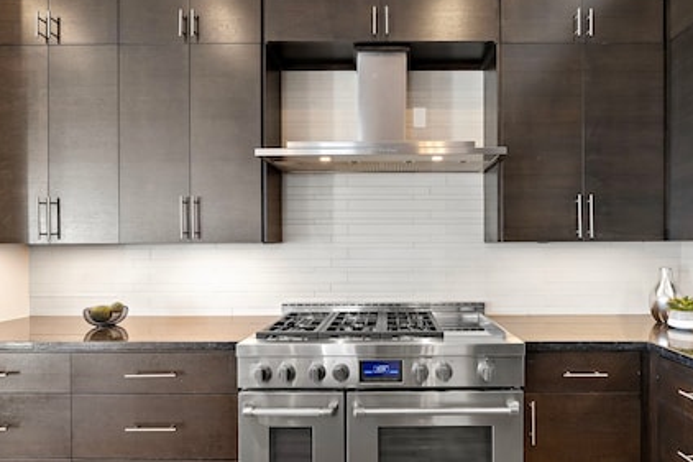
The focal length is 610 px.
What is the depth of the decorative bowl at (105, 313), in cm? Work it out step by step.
Opposite edges: (82, 317), (128, 310)
Actual size ≈ 22.2 cm
Size in the image = √((128 - 82)² + (317 - 310)²) = 47 px
Distance = focal length · actual size / size in the image = 610 · 22.2 / 47 = 288.1 cm
